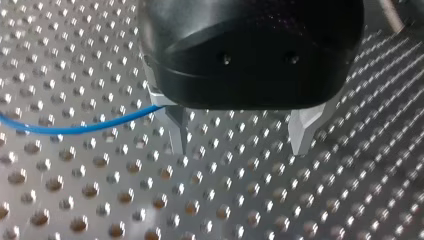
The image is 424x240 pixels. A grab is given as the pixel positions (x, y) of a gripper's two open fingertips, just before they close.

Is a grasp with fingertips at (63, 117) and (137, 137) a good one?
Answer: No

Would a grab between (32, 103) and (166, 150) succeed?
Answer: Yes

